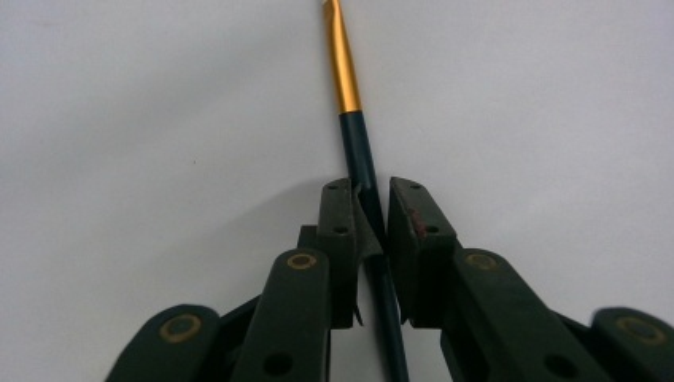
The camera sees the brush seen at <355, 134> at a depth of 0.107 m.
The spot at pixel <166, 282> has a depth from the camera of 0.109 m.
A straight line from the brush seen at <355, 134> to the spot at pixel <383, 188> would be 0.019 m long.
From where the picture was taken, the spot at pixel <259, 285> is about 0.109 m away.
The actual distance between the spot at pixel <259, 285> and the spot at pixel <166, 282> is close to 0.030 m.
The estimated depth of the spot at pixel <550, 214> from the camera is 0.111 m.
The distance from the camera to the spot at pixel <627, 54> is 0.111 m.
